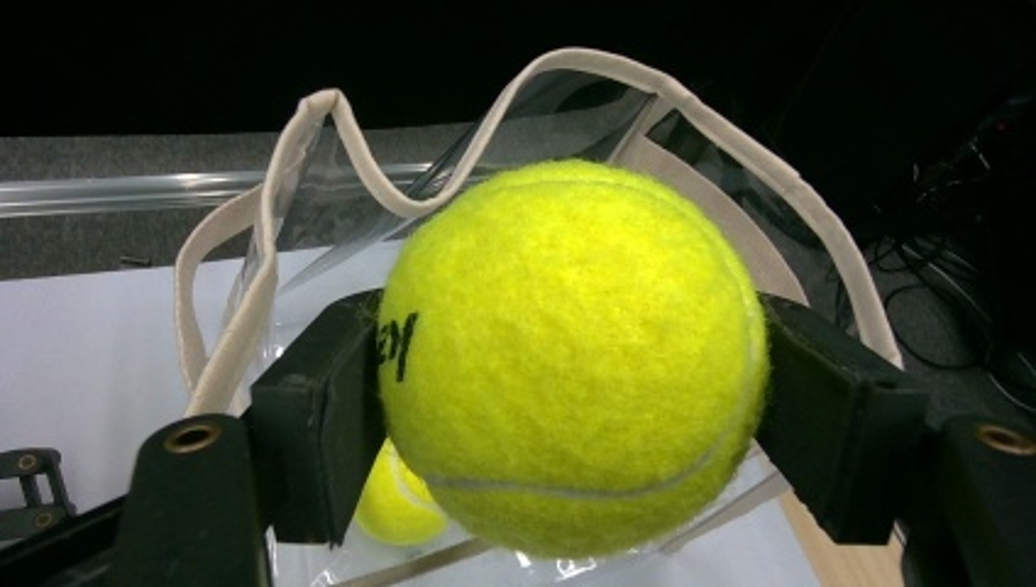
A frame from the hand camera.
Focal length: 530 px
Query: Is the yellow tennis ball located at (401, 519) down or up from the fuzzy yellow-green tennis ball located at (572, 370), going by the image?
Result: down
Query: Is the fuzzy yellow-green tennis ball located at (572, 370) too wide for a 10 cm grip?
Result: nope
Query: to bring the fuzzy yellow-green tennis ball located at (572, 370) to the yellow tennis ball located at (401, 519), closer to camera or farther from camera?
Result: farther
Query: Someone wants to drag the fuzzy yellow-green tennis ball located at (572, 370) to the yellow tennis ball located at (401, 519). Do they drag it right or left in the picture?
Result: left
